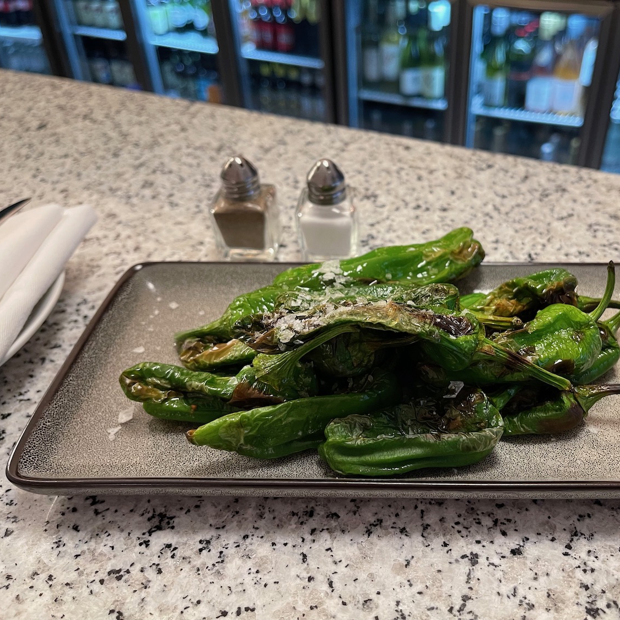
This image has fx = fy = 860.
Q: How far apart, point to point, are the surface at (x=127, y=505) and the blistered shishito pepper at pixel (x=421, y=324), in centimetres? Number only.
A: 13.4
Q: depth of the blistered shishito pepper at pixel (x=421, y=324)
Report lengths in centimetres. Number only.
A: 31.0
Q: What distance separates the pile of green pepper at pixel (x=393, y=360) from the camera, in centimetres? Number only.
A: 33.8
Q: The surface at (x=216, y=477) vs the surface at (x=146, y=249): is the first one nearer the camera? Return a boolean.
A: true
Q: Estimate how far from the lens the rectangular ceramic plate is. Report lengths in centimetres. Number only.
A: 32.3
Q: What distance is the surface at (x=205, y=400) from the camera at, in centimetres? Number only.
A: 34.0
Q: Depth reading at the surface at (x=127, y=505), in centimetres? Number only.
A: 33.3
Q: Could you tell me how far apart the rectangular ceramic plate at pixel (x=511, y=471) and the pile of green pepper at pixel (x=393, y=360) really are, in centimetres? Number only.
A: 6.2
